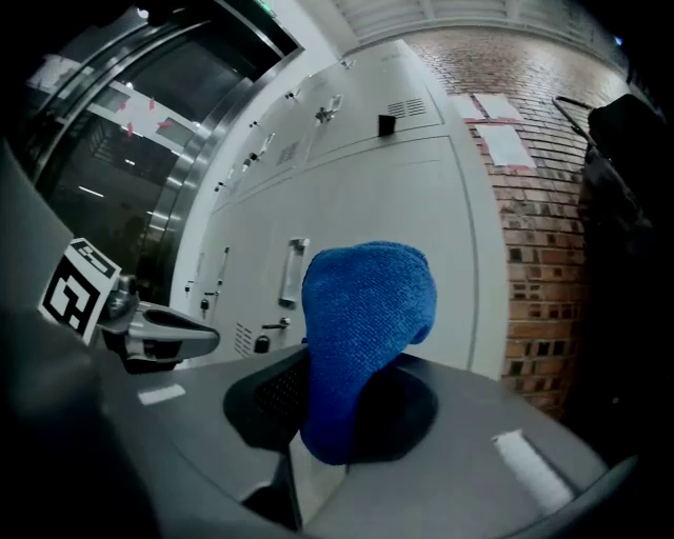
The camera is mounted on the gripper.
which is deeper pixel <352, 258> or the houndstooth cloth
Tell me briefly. There isn't a houndstooth cloth in this view.
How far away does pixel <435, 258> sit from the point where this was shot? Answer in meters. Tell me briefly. Estimated at 0.139 m.
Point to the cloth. <362, 326>
